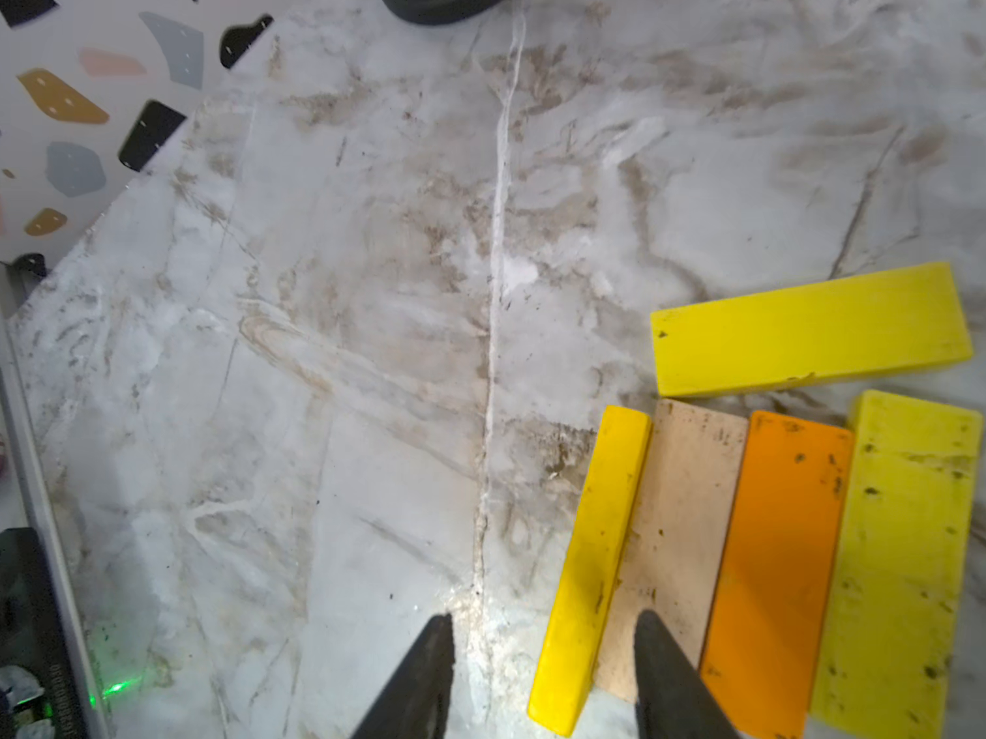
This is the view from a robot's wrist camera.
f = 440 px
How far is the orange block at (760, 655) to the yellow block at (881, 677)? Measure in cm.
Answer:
Approximately 3 centimeters.
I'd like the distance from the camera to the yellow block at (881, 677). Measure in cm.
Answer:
Approximately 12 centimeters.
